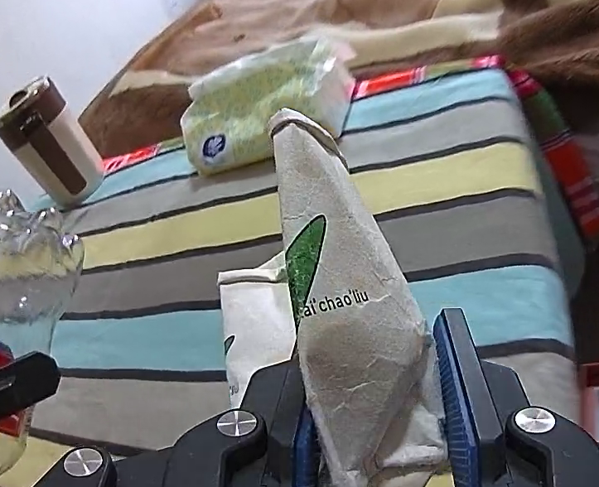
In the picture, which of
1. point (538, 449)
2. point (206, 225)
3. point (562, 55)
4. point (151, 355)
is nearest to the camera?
point (538, 449)

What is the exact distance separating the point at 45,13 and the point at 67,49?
0.15m

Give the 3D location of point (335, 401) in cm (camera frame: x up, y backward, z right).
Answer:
(-2.7, -8.5, 0.6)

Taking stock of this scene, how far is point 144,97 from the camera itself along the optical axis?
2.344ft

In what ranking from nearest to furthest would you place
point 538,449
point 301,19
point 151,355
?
point 538,449
point 151,355
point 301,19

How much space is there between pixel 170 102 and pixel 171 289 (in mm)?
409

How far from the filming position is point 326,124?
1.214 feet

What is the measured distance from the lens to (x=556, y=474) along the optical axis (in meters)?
0.06

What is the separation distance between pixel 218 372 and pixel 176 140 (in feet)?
1.05

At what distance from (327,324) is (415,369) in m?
0.02

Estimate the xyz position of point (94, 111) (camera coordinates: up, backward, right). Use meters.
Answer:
(0.211, -0.786, -0.350)

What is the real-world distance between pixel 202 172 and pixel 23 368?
0.927ft

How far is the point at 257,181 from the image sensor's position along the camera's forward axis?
393 mm

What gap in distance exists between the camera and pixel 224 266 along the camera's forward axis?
337 millimetres

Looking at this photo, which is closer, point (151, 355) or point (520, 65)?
point (151, 355)

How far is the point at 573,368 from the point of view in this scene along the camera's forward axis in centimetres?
19.4

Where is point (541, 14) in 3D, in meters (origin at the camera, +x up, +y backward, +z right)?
(0.244, -0.460, 0.254)

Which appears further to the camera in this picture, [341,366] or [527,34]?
[527,34]

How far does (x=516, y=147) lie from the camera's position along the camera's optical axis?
294 millimetres

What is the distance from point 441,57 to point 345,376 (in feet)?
1.64

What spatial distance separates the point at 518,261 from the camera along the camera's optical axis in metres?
0.23

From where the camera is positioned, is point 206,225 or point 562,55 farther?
point 562,55

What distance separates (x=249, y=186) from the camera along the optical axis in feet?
1.28
